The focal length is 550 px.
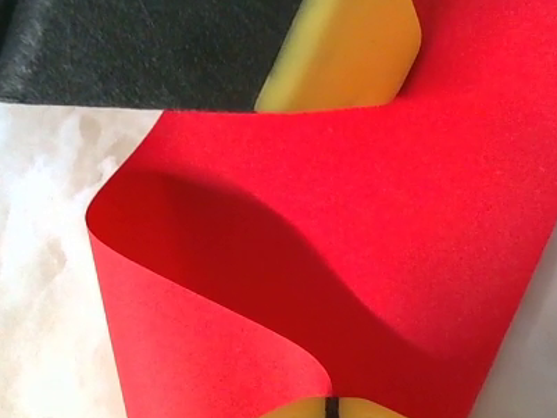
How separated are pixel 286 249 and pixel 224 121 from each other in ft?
0.114

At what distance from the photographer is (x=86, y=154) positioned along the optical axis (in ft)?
0.527

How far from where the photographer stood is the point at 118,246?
130 mm

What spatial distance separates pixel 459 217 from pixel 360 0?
4.3cm

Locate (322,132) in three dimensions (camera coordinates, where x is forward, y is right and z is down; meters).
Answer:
(0.118, 0.010, -0.016)

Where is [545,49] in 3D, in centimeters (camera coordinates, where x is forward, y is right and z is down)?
(9.6, 4.9, -2.9)

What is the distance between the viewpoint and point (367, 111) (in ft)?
0.372

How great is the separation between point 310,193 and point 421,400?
0.048 metres

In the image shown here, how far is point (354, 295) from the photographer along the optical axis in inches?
4.31

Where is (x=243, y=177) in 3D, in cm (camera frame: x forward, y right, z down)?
(12.8, -0.8, -0.7)

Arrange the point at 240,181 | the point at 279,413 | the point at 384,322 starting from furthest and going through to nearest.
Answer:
the point at 240,181
the point at 384,322
the point at 279,413

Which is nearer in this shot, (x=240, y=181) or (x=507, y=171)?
(x=507, y=171)

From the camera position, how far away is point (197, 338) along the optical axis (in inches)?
4.61

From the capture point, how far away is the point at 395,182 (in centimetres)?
10.8

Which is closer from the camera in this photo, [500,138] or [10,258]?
[500,138]

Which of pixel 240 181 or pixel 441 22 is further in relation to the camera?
pixel 240 181

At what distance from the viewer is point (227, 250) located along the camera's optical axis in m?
0.126

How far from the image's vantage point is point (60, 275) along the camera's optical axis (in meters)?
0.160

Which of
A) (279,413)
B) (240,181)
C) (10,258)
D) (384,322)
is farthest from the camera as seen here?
(10,258)

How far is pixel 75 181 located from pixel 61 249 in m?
0.020

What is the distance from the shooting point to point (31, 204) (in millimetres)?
171
